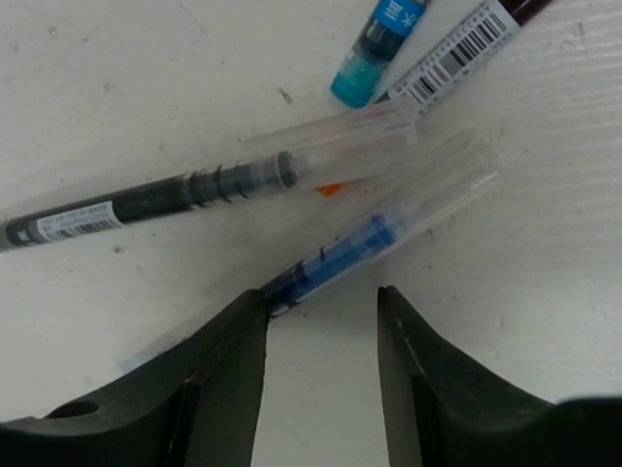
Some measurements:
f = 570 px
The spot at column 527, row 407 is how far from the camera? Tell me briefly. Along the camera's viewing axis, the spot at column 527, row 407 is 70 mm out.
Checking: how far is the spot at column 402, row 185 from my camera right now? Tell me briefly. The spot at column 402, row 185 is at a depth of 140 mm.
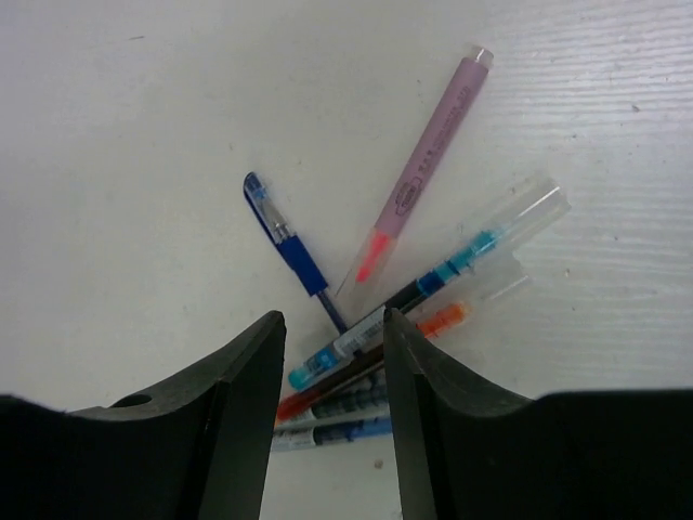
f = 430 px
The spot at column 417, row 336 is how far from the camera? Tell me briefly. Along the camera's viewing axis, the spot at column 417, row 336 is 113 mm out.
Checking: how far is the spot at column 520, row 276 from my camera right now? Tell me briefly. The spot at column 520, row 276 is at a depth of 170 mm.
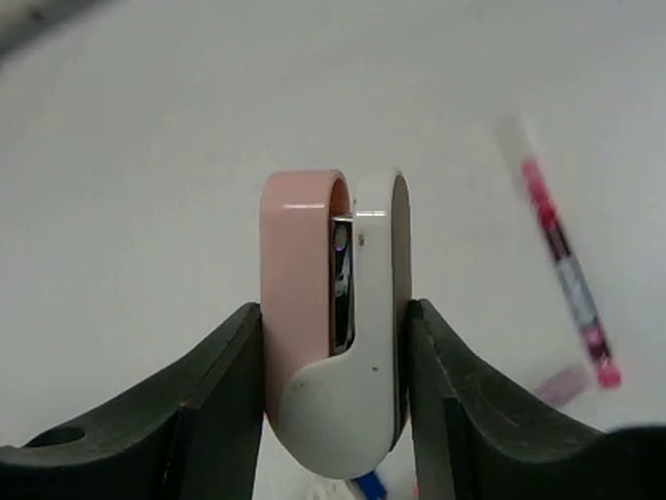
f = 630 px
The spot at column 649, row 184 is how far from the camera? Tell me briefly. Along the camera's viewing axis, the spot at column 649, row 184 is 275 mm out.
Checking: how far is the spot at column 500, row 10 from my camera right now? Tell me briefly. The spot at column 500, row 10 is at a depth of 333 mm.
